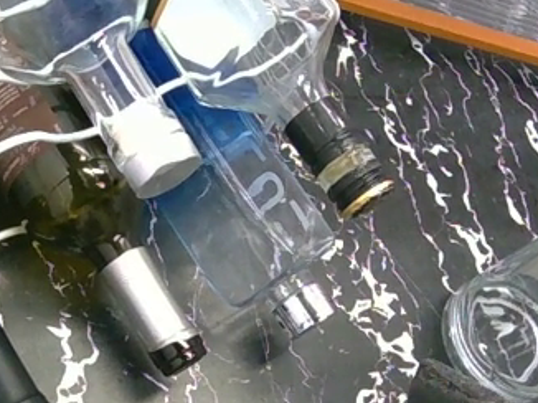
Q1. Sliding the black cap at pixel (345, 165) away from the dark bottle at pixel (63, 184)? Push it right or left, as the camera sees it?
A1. right

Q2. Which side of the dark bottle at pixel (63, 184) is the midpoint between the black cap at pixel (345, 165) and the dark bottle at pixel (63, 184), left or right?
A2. right

